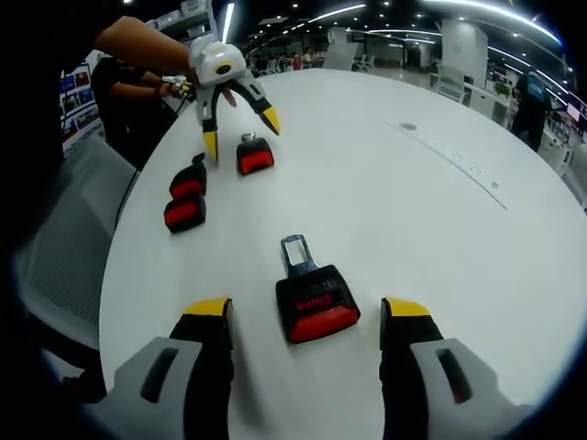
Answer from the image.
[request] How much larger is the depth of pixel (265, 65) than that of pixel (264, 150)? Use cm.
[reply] Roughly 353.8 centimeters.
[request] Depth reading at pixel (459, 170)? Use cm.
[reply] Roughly 22.9 centimeters.
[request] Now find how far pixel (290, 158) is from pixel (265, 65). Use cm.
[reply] Roughly 523.8 centimeters.
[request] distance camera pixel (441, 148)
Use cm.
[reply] Roughly 27.5 centimeters.
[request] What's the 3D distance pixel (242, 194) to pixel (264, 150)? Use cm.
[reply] Roughly 6.9 centimeters.
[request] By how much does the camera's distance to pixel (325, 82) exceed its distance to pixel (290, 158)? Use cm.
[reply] Roughly 44.7 centimeters.
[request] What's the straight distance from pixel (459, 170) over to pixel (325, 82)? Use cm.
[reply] Roughly 76.1 centimeters.
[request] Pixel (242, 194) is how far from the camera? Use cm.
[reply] Roughly 23.9 centimeters.
